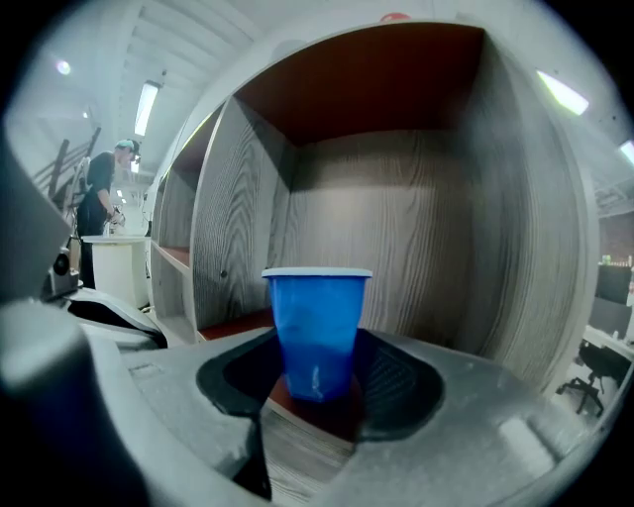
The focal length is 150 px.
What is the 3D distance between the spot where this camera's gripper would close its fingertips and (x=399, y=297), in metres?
0.109

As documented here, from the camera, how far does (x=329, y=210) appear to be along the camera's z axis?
0.634 ft

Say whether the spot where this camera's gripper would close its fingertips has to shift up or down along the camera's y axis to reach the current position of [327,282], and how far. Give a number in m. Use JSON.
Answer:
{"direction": "up", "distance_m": 0.039}

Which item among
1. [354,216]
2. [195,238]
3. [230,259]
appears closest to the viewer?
[195,238]

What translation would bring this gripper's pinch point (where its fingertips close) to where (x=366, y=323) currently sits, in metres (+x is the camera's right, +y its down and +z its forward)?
(0.066, 0.032, 0.063)

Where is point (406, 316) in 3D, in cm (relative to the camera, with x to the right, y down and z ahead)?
(10.0, 7.0, 14.8)

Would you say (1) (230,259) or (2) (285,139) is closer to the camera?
(1) (230,259)

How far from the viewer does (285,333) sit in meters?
0.075

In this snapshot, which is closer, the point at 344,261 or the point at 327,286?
the point at 327,286

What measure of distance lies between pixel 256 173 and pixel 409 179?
0.599 ft

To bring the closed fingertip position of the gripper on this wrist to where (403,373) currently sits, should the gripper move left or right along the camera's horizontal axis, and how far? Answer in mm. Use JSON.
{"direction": "right", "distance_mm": 44}

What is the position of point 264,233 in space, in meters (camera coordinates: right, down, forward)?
(-0.071, -0.028, 0.194)

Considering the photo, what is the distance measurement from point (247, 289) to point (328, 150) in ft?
0.737

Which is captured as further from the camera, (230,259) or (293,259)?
(293,259)

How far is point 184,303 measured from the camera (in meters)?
0.511

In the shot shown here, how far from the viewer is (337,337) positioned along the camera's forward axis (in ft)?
0.239

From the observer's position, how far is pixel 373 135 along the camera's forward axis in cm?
16.1

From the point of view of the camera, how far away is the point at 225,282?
5.94 inches

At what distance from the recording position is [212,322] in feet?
0.452

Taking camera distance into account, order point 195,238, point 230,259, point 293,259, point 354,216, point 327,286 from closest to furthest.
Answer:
point 327,286, point 195,238, point 230,259, point 354,216, point 293,259

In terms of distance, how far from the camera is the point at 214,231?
134mm

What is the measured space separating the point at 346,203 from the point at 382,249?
0.072 m

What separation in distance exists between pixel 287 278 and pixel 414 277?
0.140 m

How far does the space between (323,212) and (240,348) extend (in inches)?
6.95

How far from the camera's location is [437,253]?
0.437 ft

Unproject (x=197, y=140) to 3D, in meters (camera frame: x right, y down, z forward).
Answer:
(-0.211, -0.200, 0.181)

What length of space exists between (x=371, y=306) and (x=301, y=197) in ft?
0.582
